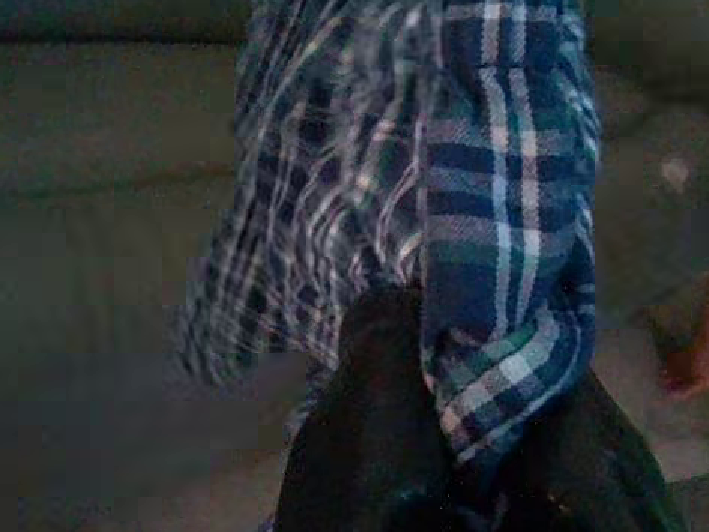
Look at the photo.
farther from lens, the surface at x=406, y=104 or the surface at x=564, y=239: the surface at x=406, y=104
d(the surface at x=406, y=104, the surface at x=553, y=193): 4 cm
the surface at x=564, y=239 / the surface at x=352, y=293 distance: 5 cm
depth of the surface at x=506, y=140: 7 cm
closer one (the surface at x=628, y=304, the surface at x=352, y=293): the surface at x=352, y=293
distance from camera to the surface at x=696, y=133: 86 cm
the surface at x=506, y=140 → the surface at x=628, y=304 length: 89 cm
